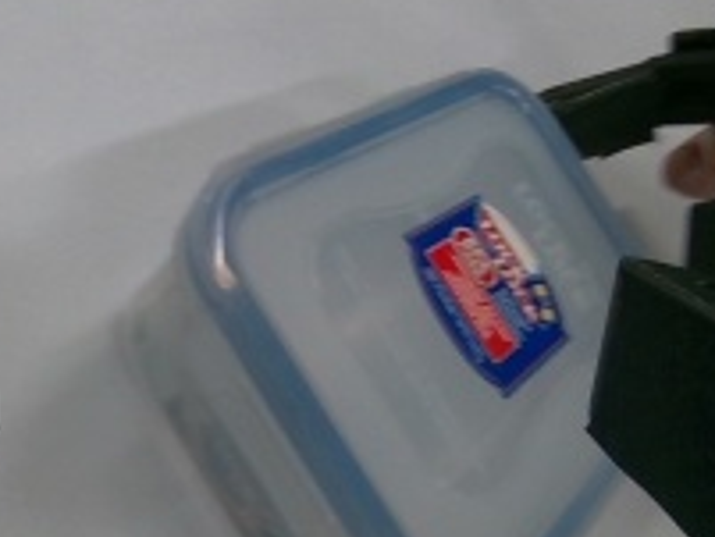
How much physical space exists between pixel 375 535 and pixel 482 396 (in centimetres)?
3.6

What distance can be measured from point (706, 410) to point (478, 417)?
0.051 meters

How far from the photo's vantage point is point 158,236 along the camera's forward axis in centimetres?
18.1

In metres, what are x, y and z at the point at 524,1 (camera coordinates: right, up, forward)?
(0.070, 0.115, 0.354)

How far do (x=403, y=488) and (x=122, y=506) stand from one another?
6.1cm

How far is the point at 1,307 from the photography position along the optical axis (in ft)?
0.484

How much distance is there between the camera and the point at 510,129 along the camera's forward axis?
0.190 m

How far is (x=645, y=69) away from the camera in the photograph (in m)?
0.240

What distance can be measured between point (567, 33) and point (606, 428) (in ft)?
0.971

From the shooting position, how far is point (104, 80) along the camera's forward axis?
7.47 inches

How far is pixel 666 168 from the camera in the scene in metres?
0.273

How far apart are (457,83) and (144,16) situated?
89mm

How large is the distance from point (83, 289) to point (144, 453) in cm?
3.8

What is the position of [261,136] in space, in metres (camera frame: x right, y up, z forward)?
(-0.028, 0.037, 0.218)

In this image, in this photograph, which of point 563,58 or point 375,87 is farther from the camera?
point 563,58

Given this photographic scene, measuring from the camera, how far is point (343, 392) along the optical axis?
4.81 inches

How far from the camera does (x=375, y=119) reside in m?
0.156

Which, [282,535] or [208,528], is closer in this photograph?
[282,535]

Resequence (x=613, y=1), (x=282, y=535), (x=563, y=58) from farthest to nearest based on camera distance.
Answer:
(x=613, y=1)
(x=563, y=58)
(x=282, y=535)

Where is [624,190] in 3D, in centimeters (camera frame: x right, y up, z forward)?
(10.8, 3.2, 34.0)

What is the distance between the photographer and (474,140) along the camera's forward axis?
0.580ft

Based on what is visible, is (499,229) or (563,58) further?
(563,58)

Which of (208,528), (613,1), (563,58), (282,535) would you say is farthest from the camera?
(613,1)
